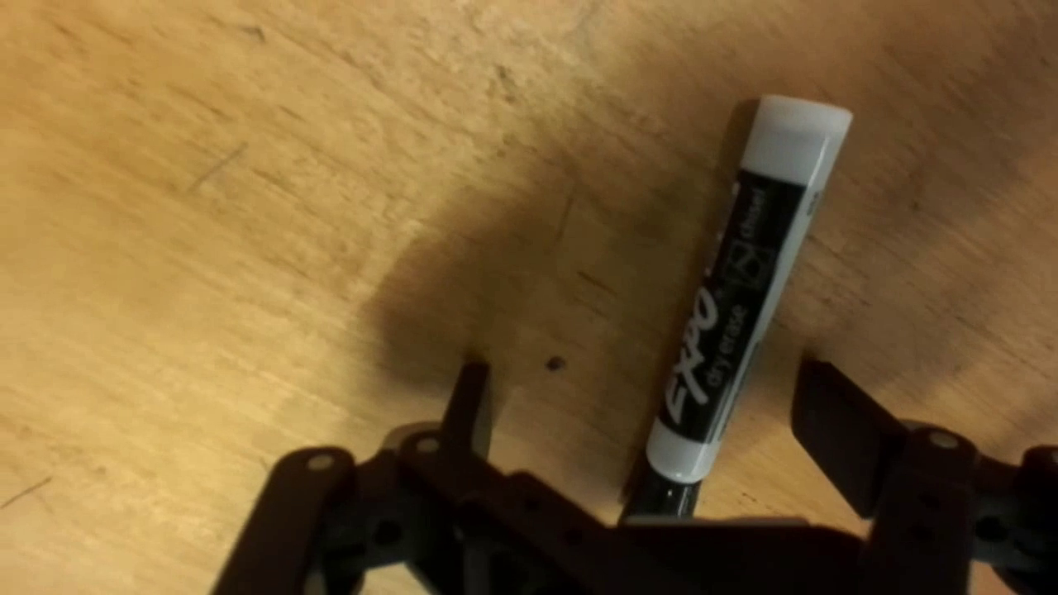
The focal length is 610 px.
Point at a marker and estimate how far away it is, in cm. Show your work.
Location: (798, 129)
Opposite edges: (696, 299), (767, 325)
Span in the image = √((767 − 696)² + (325 − 299)²) = 76 px
Actual span ≈ 1.6 cm
Depth = focal length × actual span ÷ span in the image = 610 × 1.6 ÷ 76 = 12.8 cm
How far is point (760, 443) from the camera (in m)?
0.167
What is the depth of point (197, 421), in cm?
15.9
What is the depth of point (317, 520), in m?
0.094
